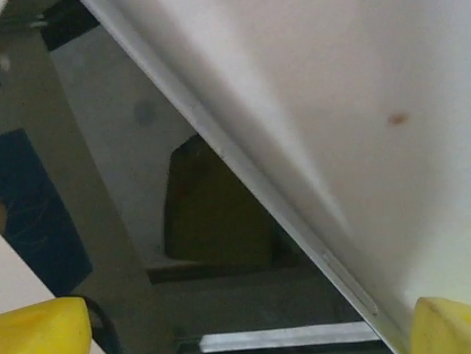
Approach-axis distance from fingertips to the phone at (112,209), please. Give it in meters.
0.023
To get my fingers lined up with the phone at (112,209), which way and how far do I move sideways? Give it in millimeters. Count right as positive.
-34
